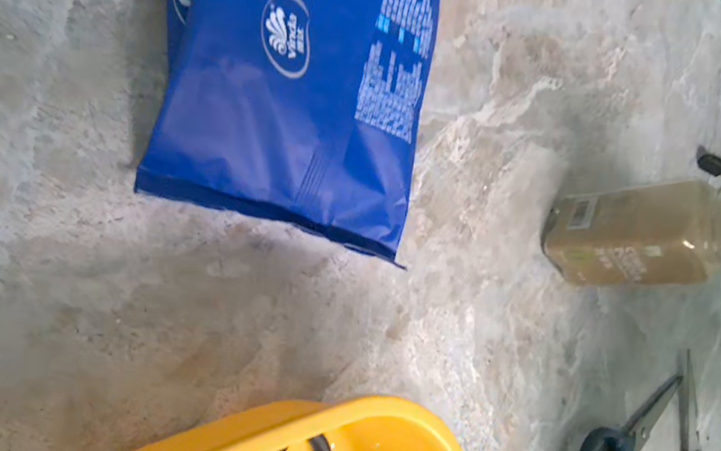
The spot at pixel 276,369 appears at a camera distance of 0.22 metres.
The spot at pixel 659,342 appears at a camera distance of 0.41 metres.
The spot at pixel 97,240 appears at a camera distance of 0.18 metres.
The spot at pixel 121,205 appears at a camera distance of 0.19 metres.
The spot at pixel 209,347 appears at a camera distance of 0.20 metres.
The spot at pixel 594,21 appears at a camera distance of 0.39 metres.
